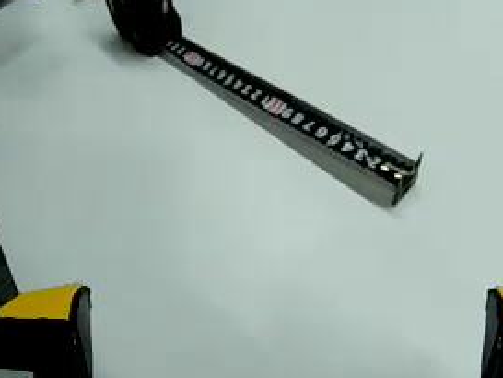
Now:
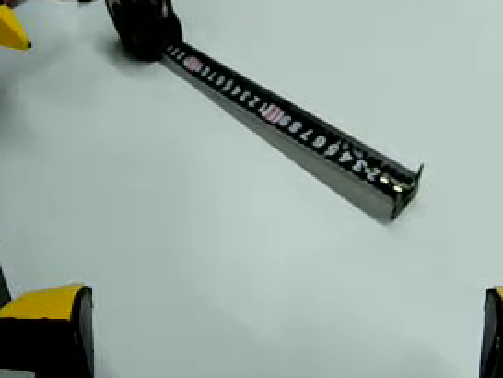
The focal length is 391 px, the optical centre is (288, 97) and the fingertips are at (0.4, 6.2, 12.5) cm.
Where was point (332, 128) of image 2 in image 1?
[333, 119]
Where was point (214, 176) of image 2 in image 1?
[218, 166]
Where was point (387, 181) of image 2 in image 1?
[388, 169]
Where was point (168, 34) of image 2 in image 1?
[168, 29]
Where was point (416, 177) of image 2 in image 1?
[416, 165]
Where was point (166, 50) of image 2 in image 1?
[166, 45]
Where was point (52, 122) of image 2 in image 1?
[51, 116]
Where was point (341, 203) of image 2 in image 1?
[344, 192]
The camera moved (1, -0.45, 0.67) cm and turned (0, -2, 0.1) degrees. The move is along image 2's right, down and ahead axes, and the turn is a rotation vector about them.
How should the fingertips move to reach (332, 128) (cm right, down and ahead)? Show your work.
Same point in image 1: (333, 119)
Lens distortion: small
With the camera's turn undone = (333, 119) rotated by (0, 2, -0.1) degrees = (347, 119)
Shift in x = 347 - 332 = 15 px
Pixels from centre = 347 - 288 = 59 px
Depth = (focal length × move right - pixels from centre × move ahead) / shift = (391 × 1 - 59 × 0.67) / 15 = (391 - 39.53) / 15 = 351.47 / 15 = 23.4 cm
Right of the camera = (x - centre x) × depth / focal length = (332 - 288) × 23.4 / 391 = 2.6 cm
Down from the camera = (y - centre y) × depth / focal length = (128 - 97) × 23.4 / 391 = 1.9 cm
Offset = (right, down, depth) - fingertips = (2.6, 1.9, 23.4) - (0.4, 6.2, 12.5) = (2.2, -4.3, 10.9) cm
Would closing now pinch that exact spot? no
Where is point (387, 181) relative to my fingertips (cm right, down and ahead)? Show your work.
Same point in image 1: (388, 169)
Lens distortion: small
With the camera's turn undone = (388, 169) rotated by (0, 2, -0.1) degrees = (403, 170)
Shift in x = 403 - 387 = 16 px
Pixels from centre = 403 - 288 = 115 px
Depth = (focal length × move right - pixels from centre × move ahead) / shift = (391 × 1 - 115 × 0.67) / 16 = (391 - 77.05) / 16 = 313.95 / 16 = 19.6 cm
Right of the camera ≈ 5.2 cm
Down from the camera ≈ 4.4 cm
Offset = (right, down, depth) - fingertips = (5.2, 4.4, 19.6) - (0.4, 6.2, 12.5) = (4.8, -1.8, 7.1) cm
Would closing now pinch that exact spot? no
